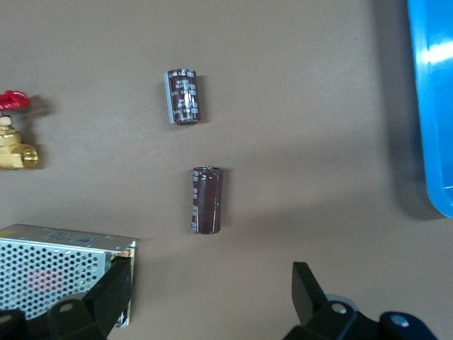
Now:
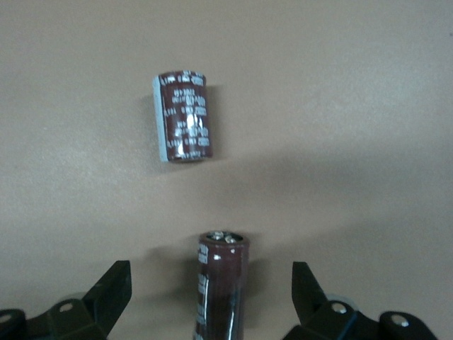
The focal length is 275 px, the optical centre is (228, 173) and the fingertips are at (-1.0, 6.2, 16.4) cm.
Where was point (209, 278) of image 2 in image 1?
[199, 190]
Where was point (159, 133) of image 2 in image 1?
[168, 106]
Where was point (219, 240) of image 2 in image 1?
[205, 169]
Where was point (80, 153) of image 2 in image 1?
[120, 119]
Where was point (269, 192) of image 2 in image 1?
[237, 143]
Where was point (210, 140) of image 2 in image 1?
[199, 110]
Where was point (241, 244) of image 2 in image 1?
[218, 170]
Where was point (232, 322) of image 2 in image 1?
[213, 216]
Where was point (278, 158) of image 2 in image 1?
[242, 121]
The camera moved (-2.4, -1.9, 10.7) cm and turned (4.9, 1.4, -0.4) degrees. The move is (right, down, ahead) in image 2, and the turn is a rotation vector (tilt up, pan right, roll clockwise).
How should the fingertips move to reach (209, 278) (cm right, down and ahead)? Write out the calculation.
In image 1: (199, 190)
Lens distortion: small
With the camera's turn undone = (199, 190) rotated by (-4.9, -1.4, 0.4) degrees = (192, 214)
Disparity in y = 214 - 278 = -64 px
Pixels from centre = 214 - 173 = 41 px
Depth = (focal length * move down - pixels from centre * move ahead) / disparity = (275 * (-1.9) - 41 * 10.7) / (-64) = (-522.5 - 438.7) / (-64) = -961.2 / (-64) = 15.0 cm
Right of the camera = (x - centre x) * depth / focal length = (209 - 228) * 15.0 / 275 = -1.0 cm
Down from the camera = (y - centre y) * depth / focal length = (278 - 173) * 15.0 / 275 = 5.7 cm
From the fingertips = (right, down, depth) - fingertips = (-1.0, 5.7, 15.0) - (-1.0, 6.2, 16.4) = (0.0, -0.5, -1.4) cm
Between the fingers? yes
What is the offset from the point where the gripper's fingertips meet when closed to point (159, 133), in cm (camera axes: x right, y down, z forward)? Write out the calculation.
In image 1: (168, 106)
Lens distortion: small
With the camera's turn undone = (168, 106) rotated by (-4.9, -1.4, 0.4) degrees = (162, 130)
Disparity in x = 162 - 159 = 3 px, too small to triangulate
Depth: about 14.7 cm
Right of the camera = (x - centre x) * depth / focal length = (159 - 228) * 14.7 / 275 = -3.7 cm
Down from the camera = (y - centre y) * depth / focal length = (133 - 173) * 14.7 / 275 = -2.1 cm
From the fingertips = (right, down, depth) - fingertips = (-3.7, -2.1, 14.7) - (-1.0, 6.2, 16.4) = (-2.7, -8.3, -1.7) cm
Between the fingers? no
